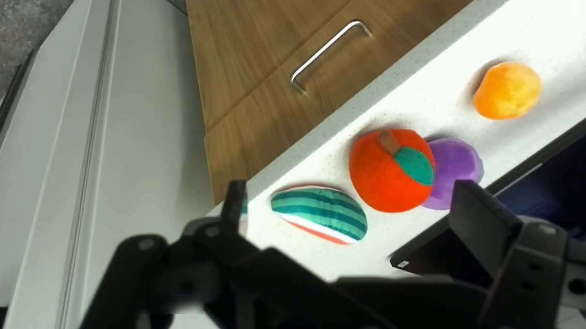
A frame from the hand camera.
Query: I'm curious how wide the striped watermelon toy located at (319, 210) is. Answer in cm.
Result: 5.2 centimeters
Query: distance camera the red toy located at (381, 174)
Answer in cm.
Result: 34.2 centimeters
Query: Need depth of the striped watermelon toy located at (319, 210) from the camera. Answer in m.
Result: 0.384 meters
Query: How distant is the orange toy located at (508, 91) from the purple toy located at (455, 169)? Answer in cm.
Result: 8.6 centimeters
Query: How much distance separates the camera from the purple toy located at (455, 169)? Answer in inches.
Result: 14.6 inches
